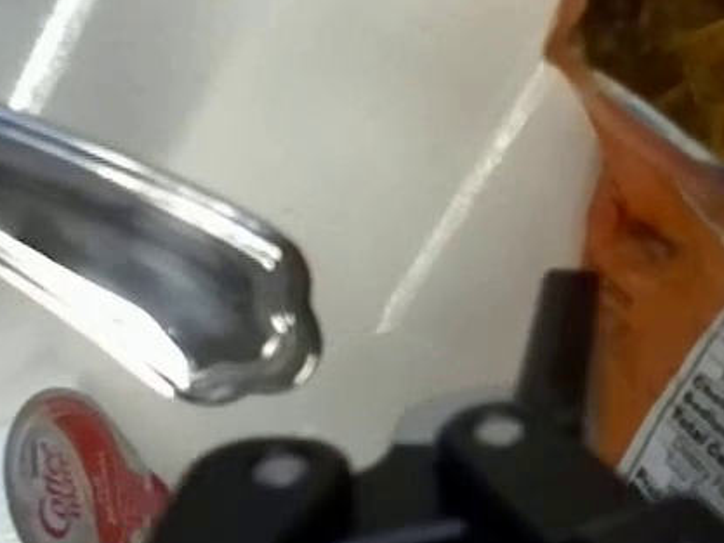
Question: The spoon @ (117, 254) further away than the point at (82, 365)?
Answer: No.

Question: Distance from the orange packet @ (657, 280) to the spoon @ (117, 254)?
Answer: 8 centimeters.

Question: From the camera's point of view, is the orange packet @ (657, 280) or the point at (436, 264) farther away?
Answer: The point at (436, 264).

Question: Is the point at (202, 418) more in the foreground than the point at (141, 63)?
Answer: No.

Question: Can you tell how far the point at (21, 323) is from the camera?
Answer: 26 centimeters.

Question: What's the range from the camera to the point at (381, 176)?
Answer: 24 centimeters.

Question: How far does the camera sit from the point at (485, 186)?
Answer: 24 centimeters.

